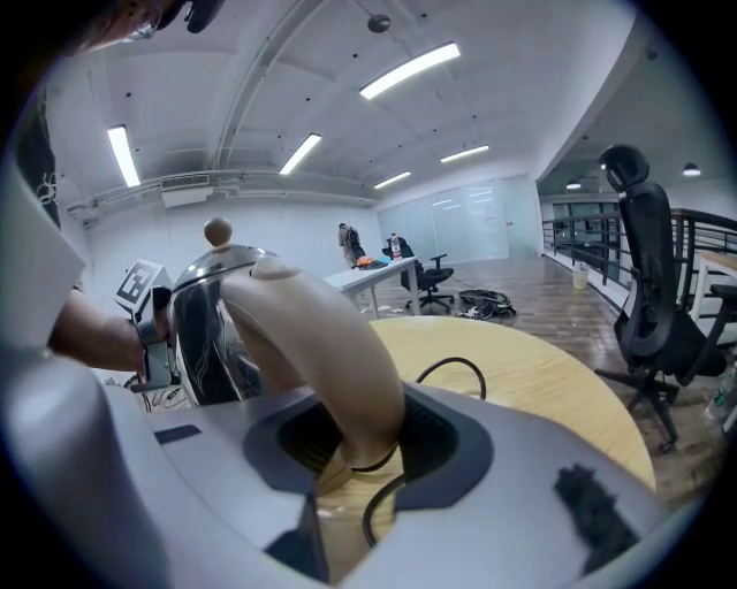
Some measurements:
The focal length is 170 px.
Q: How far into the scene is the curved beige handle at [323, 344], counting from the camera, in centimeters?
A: Roughly 7.2 cm
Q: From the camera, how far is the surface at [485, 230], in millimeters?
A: Roughly 4524 mm
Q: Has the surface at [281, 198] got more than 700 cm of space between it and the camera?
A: No
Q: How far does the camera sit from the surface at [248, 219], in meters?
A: Roughly 3.421 m
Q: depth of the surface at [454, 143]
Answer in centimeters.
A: Roughly 375.5 cm
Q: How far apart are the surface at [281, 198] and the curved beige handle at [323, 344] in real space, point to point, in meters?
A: Roughly 5.179 m
